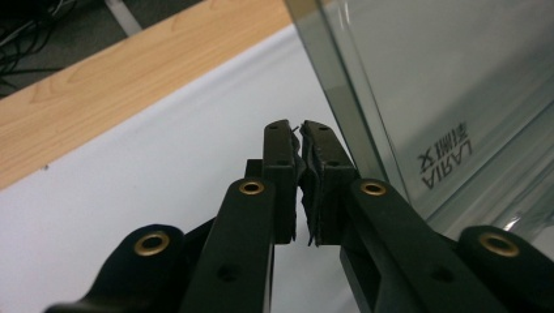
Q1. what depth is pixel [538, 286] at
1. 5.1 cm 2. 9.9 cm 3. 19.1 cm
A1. 1. 5.1 cm

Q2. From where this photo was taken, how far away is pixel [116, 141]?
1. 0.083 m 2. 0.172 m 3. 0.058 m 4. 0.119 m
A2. 2. 0.172 m

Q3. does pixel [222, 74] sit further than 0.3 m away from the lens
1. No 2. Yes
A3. 1. No

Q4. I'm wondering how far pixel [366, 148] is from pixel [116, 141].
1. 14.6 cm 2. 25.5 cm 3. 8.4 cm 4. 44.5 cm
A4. 1. 14.6 cm

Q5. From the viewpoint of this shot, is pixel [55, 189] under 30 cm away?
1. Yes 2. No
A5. 1. Yes

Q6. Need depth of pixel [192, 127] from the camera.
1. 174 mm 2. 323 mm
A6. 1. 174 mm

